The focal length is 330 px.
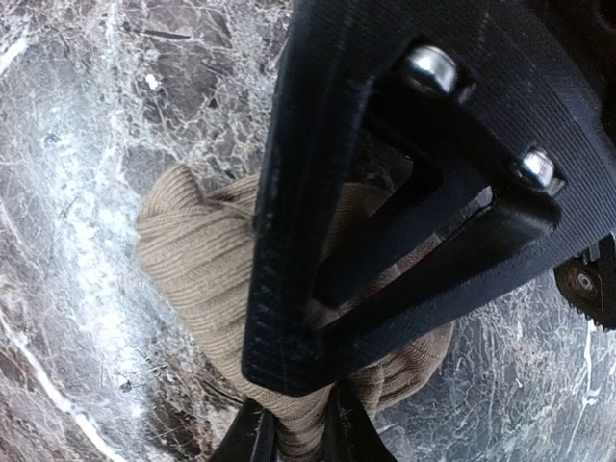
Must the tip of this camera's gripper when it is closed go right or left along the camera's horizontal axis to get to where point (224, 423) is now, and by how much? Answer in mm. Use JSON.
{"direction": "left", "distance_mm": 25}

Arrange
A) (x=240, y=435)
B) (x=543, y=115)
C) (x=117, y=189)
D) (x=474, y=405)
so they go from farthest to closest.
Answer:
(x=474, y=405)
(x=117, y=189)
(x=240, y=435)
(x=543, y=115)

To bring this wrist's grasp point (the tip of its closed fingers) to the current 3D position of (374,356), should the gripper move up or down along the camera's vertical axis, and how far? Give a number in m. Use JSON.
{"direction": "up", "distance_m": 0.029}

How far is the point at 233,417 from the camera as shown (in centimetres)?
9.5

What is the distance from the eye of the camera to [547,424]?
0.14 metres

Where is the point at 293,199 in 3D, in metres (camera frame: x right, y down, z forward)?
(-0.001, -0.004, 0.043)

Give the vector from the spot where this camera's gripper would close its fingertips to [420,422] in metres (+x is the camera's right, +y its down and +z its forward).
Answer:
(0.049, 0.025, 0.019)

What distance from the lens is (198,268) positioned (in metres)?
0.07

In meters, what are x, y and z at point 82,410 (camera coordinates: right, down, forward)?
(-0.072, 0.060, 0.082)

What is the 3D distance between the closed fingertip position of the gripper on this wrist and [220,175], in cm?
7.3

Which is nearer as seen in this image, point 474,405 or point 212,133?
point 212,133

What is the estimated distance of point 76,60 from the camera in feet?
0.28

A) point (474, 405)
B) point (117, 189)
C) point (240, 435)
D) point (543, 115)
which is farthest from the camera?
point (474, 405)

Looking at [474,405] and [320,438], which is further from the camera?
[474,405]

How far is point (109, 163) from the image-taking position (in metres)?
0.09

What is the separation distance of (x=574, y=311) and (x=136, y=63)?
243 mm

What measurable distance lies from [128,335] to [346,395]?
0.219ft

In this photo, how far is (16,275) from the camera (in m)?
0.08

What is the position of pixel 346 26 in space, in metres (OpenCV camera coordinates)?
(0.005, -0.023, 0.032)

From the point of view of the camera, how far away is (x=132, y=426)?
0.09m

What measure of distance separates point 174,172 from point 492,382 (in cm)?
15.3

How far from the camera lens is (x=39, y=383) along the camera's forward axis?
0.08m

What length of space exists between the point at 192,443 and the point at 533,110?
0.12 m

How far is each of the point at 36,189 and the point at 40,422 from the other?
0.08 meters

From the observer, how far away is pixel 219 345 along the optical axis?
70 mm

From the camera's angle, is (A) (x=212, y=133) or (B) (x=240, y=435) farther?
(A) (x=212, y=133)

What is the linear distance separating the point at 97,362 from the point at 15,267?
4.2 centimetres
